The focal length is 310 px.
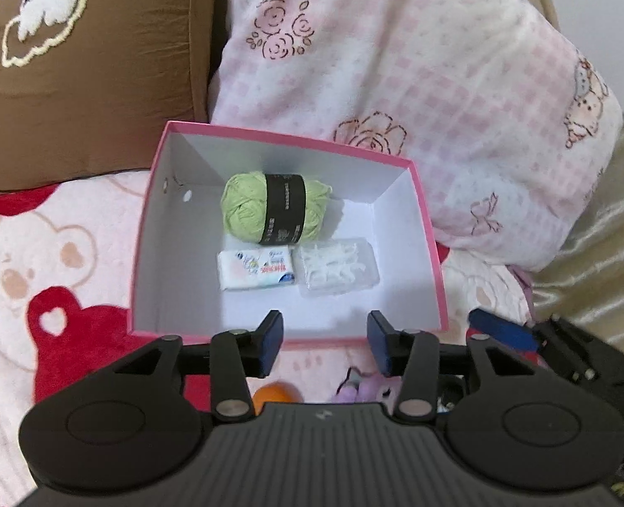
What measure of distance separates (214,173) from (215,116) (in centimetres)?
7.1

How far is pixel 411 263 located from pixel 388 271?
47 mm

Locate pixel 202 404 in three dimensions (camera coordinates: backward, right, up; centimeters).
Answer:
(-27.9, -11.3, -15.5)

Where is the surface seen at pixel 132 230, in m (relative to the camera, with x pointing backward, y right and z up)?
(-0.317, -0.207, 0.025)

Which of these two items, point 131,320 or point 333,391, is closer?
point 131,320

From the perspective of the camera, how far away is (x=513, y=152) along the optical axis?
341mm

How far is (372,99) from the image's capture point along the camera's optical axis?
0.311m

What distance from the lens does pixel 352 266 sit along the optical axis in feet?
1.196

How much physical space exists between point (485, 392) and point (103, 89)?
0.370 metres

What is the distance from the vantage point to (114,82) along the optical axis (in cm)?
23.5

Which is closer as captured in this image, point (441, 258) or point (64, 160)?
point (64, 160)

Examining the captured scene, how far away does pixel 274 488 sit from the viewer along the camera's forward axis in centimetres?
4.1

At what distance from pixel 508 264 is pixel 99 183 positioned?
2.101 feet

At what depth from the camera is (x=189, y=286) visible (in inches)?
12.66

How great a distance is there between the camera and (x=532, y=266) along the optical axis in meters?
0.477

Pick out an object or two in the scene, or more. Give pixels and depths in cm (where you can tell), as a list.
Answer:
- tissue pack (256, 271): 33.1 cm
- orange ball (275, 397)
- green yarn ball (252, 207): 30.8 cm
- bedsheet (47, 259)
- purple toy (364, 390): 31.2 cm
- brown pillow (89, 84): 22.3 cm

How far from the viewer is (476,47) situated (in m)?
0.248

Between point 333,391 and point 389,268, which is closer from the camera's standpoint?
point 333,391
